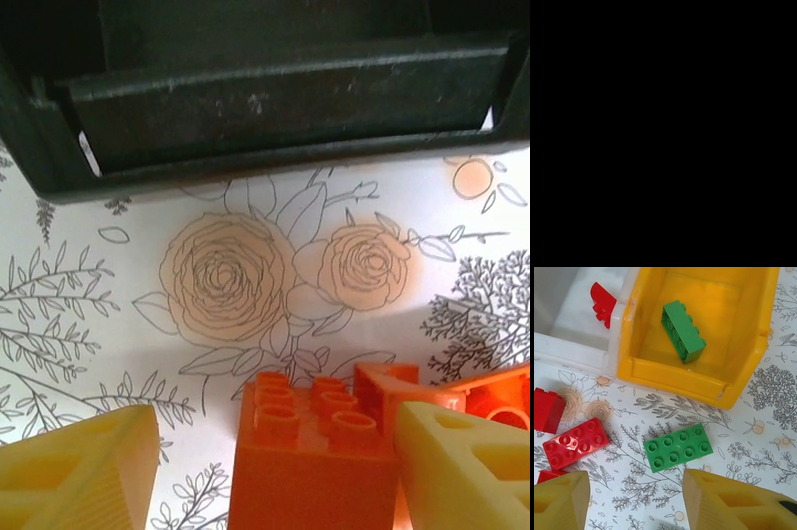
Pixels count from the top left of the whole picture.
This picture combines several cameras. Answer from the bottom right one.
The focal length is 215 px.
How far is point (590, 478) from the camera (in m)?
0.229
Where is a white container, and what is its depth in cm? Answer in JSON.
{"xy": [561, 343], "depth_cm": 22.2}
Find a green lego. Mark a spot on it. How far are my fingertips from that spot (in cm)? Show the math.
Where the fingertips would meet: pixel (636, 479), depth: about 9.3 cm
Green lego: pixel (677, 447), depth: about 21.1 cm
Forward = object depth - fingertip depth = 21.1 - 9.3 = 11.8 cm
Right of the fingertips: about 4.2 cm
Down from the fingertips: about 1.3 cm
Straight-line distance = sqrt(forward^2 + right^2 + down^2) = sqrt(11.8^2 + 4.2^2 + 1.3^2) = 12.6 cm
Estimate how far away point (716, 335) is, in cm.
25.7
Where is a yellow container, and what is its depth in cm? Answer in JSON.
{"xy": [637, 371], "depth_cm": 21.3}
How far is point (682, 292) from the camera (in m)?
0.274
